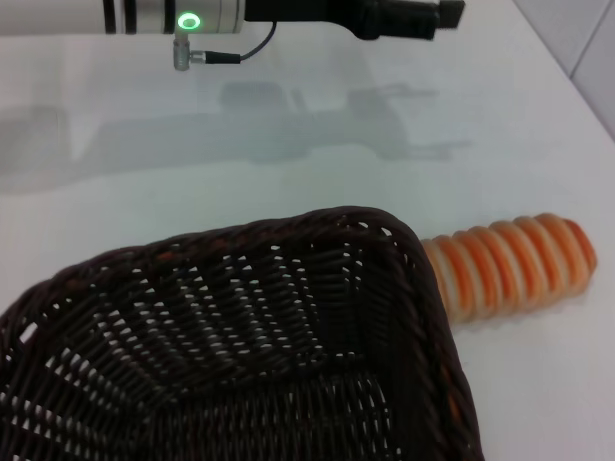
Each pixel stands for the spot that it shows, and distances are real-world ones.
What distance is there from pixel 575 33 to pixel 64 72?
0.470m

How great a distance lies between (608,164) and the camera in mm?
511

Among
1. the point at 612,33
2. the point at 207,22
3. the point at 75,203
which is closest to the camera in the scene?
the point at 207,22

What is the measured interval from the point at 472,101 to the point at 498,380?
0.271 meters

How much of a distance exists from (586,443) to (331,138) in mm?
285

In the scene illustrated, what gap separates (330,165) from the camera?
47.7cm

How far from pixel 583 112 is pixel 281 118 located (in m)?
0.276

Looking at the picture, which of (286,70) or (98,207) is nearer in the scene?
(98,207)

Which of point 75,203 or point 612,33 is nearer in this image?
point 75,203

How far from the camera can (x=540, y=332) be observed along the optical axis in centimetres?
40.3

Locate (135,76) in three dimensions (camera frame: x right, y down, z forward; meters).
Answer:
(-0.146, -0.131, 0.522)

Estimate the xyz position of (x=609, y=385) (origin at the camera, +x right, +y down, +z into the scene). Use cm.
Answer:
(19.2, 9.9, 38.4)

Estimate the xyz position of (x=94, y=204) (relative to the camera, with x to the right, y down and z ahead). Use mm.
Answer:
(-150, -18, 434)

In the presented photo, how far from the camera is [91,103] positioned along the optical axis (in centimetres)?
49.7

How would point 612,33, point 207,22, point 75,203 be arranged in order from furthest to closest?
point 612,33 > point 75,203 > point 207,22

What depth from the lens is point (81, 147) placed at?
18.36 inches

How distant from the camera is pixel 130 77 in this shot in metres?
0.521

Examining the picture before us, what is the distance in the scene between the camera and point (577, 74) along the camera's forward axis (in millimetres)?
588

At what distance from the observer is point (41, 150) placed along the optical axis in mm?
461

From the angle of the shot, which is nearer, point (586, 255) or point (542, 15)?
point (586, 255)

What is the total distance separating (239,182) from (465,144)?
19.5 centimetres

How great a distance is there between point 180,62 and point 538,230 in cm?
24.8

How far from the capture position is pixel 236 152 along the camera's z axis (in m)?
0.478
